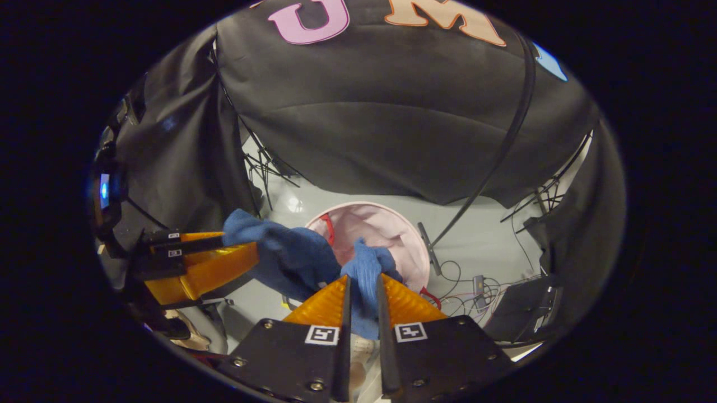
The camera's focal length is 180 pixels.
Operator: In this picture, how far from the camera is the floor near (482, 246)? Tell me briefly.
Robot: The floor near (482, 246) has a depth from the camera of 82.2 centimeters.
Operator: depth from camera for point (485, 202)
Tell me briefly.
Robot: Measured from the camera, point (485, 202) is 90.8 centimeters away.
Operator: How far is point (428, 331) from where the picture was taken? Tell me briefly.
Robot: The z-distance from the camera to point (428, 331) is 6.0 centimeters.
